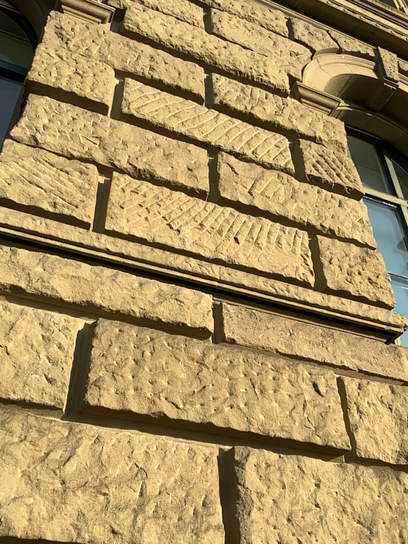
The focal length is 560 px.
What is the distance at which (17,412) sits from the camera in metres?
2.08

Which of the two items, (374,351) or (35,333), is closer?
(35,333)

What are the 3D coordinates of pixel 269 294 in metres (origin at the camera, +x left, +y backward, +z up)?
(-0.36, -3.04, -0.12)

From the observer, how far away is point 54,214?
2779 mm

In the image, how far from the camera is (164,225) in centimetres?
305

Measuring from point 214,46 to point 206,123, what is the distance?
43.4 inches

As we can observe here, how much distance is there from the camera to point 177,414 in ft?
7.67

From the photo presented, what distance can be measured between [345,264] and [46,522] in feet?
7.46

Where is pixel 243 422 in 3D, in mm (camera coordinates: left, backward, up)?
(-173, -2444, -662)

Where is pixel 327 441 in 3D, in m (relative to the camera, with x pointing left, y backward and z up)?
(-0.57, -2.57, -0.78)

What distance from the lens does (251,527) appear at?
2120 millimetres

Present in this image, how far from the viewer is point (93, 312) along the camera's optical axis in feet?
8.30

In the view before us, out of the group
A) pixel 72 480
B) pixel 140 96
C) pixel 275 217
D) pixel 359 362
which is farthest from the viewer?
pixel 140 96

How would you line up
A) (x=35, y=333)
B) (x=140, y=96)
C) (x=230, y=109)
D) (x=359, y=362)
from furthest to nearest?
(x=230, y=109)
(x=140, y=96)
(x=359, y=362)
(x=35, y=333)

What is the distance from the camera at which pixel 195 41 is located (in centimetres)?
452

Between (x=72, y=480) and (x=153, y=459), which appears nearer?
(x=72, y=480)

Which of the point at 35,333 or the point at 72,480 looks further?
the point at 35,333

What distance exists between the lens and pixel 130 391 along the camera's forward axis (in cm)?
231

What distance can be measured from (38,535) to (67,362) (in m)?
0.69

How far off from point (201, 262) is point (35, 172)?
96 centimetres

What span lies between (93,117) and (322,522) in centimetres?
254

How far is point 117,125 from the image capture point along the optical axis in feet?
11.3

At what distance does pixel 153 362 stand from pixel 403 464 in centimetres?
132
